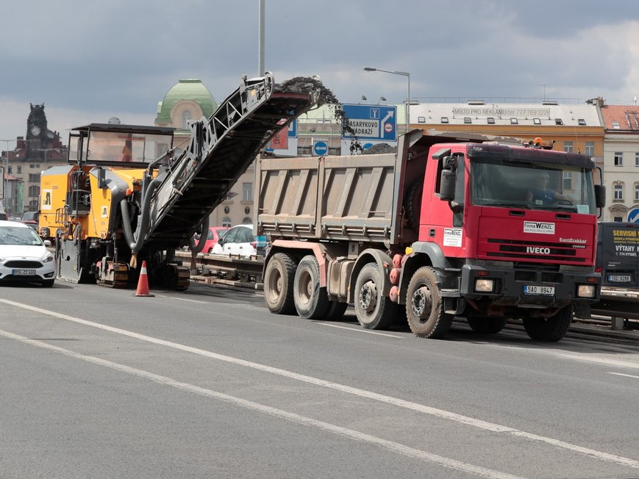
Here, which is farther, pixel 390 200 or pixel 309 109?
pixel 309 109

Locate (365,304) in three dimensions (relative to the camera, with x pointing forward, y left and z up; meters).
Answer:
(16.85, -0.71, -1.02)

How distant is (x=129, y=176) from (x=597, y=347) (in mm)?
12895

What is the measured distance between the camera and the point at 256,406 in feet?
29.2

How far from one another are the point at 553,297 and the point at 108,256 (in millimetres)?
13044

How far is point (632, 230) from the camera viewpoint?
22.1 m

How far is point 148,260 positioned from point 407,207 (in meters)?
10.8

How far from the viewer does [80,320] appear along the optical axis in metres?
16.0

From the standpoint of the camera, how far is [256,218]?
20383mm

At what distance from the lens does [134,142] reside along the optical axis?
1067 inches

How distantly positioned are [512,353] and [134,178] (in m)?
13.1

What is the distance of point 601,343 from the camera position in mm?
16700

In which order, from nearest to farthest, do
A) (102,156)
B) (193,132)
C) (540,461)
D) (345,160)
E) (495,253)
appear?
(540,461) → (495,253) → (345,160) → (193,132) → (102,156)

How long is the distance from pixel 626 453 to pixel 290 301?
1200 centimetres

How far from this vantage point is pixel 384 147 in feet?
64.3

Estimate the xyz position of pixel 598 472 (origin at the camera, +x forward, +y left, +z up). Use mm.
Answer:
(6804, -1754, -1465)

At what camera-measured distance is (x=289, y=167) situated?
1951 centimetres

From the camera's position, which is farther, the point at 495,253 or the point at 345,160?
the point at 345,160

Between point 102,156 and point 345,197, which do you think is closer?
point 345,197

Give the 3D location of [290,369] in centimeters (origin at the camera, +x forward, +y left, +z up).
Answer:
(1118, 30, -135)

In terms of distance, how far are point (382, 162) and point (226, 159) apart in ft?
20.0

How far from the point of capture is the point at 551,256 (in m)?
15.3

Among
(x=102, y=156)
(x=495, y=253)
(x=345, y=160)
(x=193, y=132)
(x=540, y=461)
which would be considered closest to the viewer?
(x=540, y=461)
